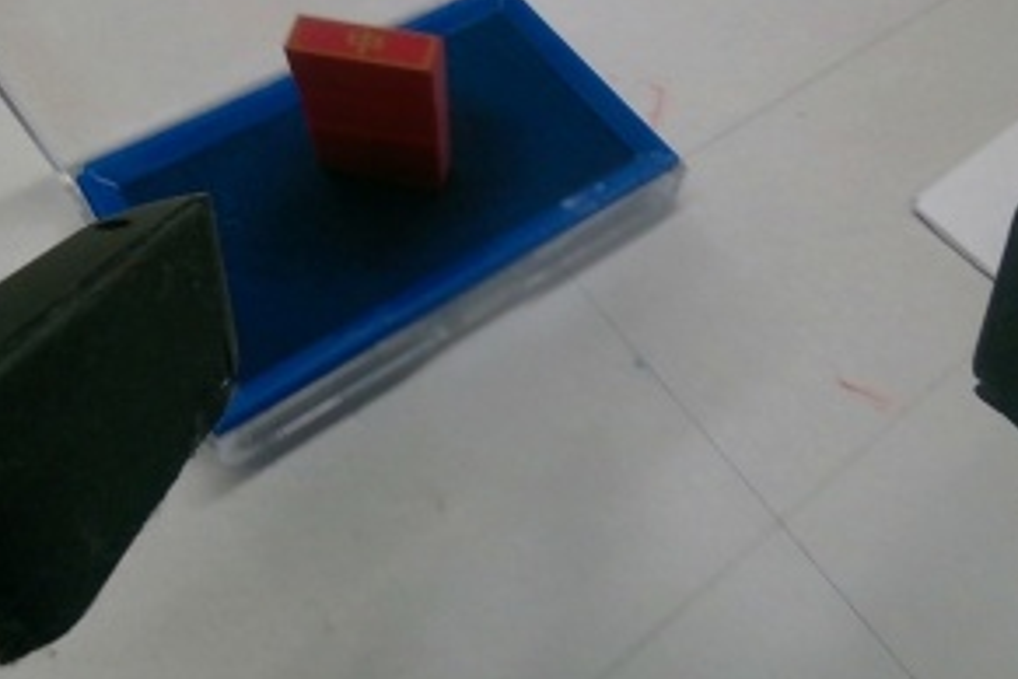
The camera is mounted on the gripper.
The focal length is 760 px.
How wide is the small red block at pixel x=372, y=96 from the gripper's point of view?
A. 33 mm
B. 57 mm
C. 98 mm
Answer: A
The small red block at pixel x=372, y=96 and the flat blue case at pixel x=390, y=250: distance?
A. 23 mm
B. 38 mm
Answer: B
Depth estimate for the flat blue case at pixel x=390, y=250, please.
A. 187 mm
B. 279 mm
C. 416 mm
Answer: A
